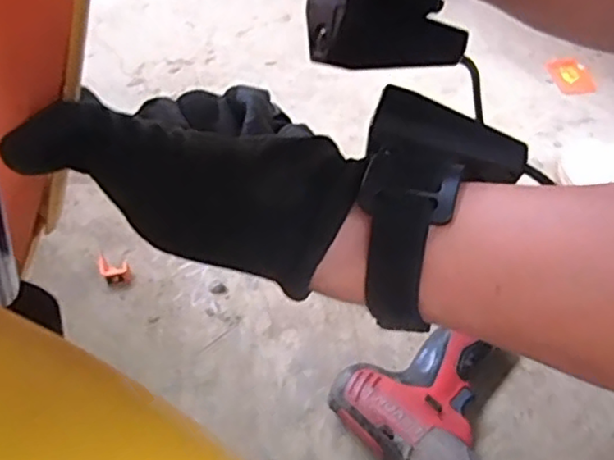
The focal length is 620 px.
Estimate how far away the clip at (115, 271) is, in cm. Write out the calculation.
Edge pixels: (98, 271), (131, 271)
Actual span ≈ 3.2 cm
Apparent span = 131 - 98 = 33 px
Depth = focal length × actual span / apparent span = 620 × 3.2 / 33 = 60.1 cm
